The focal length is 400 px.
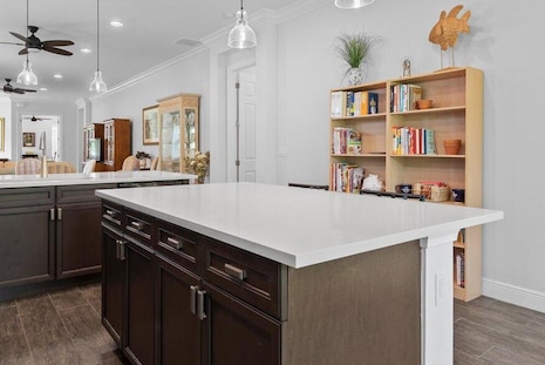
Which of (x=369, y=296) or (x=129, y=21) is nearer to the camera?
(x=369, y=296)

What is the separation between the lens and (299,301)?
3.55 ft

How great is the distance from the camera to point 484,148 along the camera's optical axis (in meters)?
3.21

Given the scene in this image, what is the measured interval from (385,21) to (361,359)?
3.39m

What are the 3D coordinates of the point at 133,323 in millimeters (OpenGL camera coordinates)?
(-674, -674, -1937)

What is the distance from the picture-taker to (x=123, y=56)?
23.2 feet

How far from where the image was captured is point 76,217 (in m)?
3.18

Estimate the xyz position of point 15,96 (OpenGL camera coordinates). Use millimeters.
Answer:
(-7722, 2568, -11448)

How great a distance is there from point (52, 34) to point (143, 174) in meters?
3.35

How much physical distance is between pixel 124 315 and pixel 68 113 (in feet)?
41.1

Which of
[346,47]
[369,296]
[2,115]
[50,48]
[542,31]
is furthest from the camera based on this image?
[2,115]

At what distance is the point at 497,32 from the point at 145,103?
23.3ft

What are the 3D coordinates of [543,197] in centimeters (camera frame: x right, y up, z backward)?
(187, -10, -295)

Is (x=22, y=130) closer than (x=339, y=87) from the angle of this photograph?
No

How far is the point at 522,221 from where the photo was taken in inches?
121

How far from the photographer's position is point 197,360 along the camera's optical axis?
55.0 inches

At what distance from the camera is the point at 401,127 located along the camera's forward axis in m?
3.57

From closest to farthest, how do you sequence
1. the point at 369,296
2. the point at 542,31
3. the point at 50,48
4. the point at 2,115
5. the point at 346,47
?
the point at 369,296 < the point at 542,31 < the point at 346,47 < the point at 50,48 < the point at 2,115

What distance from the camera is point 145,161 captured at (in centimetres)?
802

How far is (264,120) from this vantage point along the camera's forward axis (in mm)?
5025

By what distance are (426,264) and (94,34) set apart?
19.3 ft

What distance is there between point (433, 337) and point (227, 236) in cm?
88

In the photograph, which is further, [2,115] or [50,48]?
[2,115]
